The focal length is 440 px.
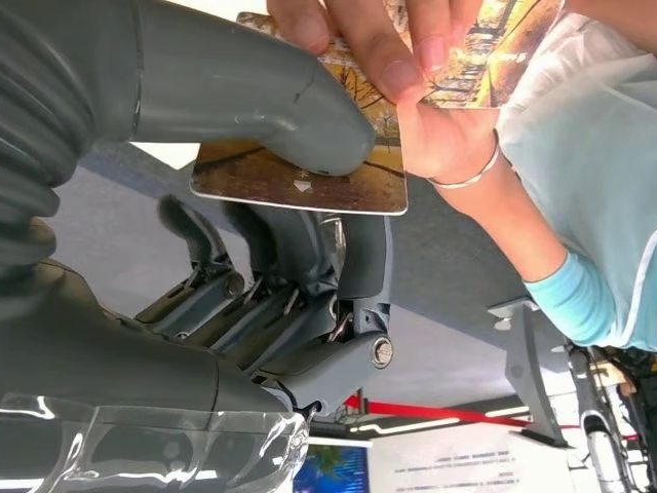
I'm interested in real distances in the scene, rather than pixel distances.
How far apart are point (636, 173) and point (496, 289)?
7.862 ft

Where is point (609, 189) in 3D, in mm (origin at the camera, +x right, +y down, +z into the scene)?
(378, -77, 569)

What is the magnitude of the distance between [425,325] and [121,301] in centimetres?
206.0

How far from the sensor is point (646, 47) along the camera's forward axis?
624 mm

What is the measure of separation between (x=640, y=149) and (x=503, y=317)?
2.886 m

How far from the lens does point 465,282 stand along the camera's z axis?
2.715 metres

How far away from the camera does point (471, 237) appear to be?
2.254 m

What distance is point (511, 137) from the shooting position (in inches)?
27.23

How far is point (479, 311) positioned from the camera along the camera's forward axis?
10.244 feet

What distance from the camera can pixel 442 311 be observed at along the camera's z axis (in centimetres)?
308.7

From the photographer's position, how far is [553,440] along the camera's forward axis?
248.1 centimetres

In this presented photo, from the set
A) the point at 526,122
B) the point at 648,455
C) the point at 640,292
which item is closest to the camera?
the point at 640,292

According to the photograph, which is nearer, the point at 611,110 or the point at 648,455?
the point at 611,110

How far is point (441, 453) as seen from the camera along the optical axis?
5789mm

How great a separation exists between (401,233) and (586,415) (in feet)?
3.664

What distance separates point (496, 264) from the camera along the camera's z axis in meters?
2.519

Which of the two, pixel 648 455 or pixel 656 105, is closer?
pixel 656 105

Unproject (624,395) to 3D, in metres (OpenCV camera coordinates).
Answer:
(0.999, 0.504, 1.411)

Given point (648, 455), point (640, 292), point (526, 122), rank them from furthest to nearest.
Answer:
point (648, 455), point (526, 122), point (640, 292)

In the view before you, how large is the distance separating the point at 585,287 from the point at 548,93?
1.044 ft

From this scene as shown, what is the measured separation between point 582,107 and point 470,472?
5.895 metres

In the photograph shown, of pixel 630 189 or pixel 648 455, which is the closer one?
pixel 630 189

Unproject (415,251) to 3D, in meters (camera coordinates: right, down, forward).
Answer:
(0.468, 0.025, 2.355)
